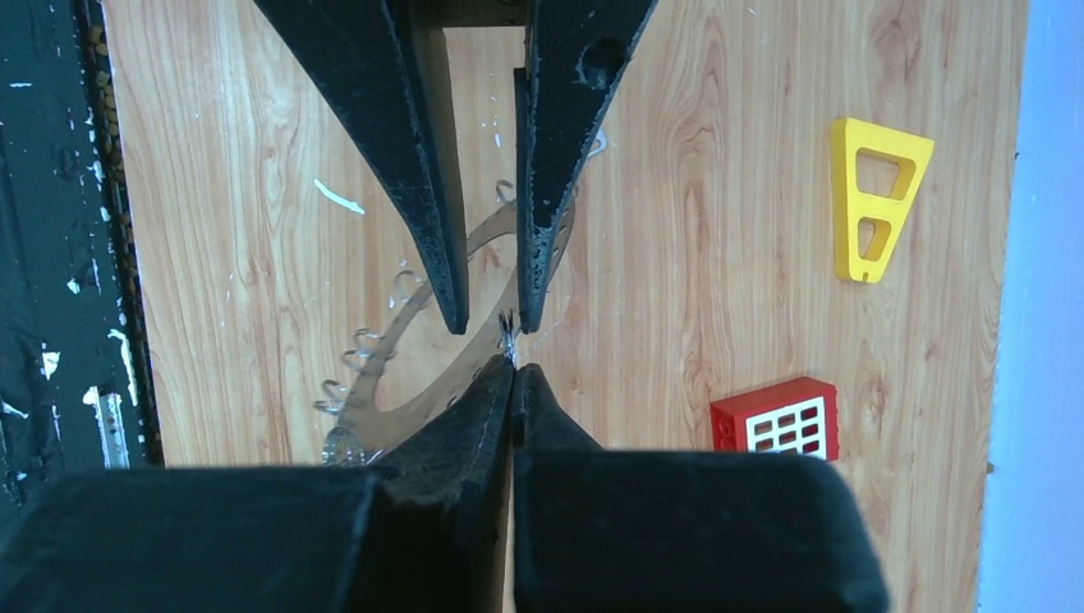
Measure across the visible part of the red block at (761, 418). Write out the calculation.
True span ≈ 10.2 cm
Opposite edges: (712, 418), (836, 418)
Span in the image = 836 - 712 = 124 px
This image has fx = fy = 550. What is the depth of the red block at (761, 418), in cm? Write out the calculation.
Distance = focal length · true span / span in the image = 550 · 10.2 / 124 = 45.2 cm
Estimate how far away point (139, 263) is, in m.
0.31
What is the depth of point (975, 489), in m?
0.55
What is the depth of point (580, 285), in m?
0.39
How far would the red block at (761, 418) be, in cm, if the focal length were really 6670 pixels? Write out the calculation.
Distance = focal length · true span / span in the image = 6670 · 10.2 / 124 = 548.7 cm
